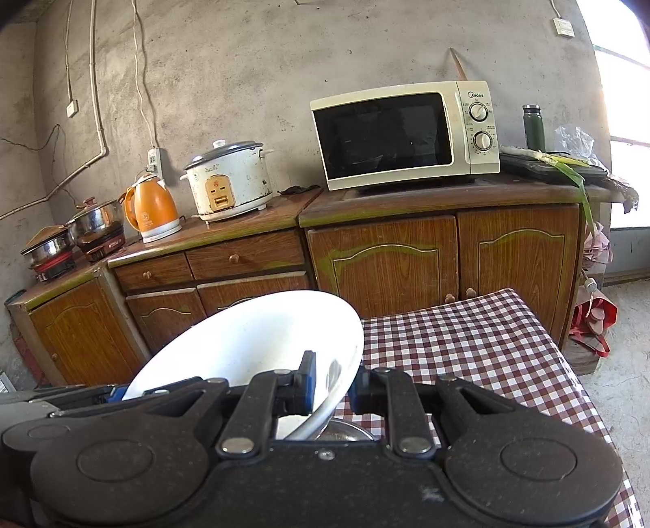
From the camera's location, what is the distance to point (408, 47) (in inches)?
33.27

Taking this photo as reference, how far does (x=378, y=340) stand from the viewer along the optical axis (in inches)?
24.94

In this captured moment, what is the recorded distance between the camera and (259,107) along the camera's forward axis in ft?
3.447

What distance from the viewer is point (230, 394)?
0.087 metres

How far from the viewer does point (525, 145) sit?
919 mm

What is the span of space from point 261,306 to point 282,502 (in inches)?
6.06

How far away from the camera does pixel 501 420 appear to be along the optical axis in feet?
0.197

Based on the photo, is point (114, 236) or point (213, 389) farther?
point (114, 236)

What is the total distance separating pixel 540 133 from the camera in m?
0.682

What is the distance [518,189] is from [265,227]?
64.9 cm

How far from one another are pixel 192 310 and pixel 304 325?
0.870 meters

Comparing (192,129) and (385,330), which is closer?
(385,330)

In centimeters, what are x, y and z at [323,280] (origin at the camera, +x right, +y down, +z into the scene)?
(-0.7, -1.1, 79.4)

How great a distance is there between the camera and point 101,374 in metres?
0.957

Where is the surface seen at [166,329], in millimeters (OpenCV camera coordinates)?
(-584, 164, 995)

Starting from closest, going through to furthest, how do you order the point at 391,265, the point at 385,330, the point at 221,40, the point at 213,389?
the point at 213,389 < the point at 385,330 < the point at 391,265 < the point at 221,40

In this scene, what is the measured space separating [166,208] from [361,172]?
710mm

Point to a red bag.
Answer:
(593,321)
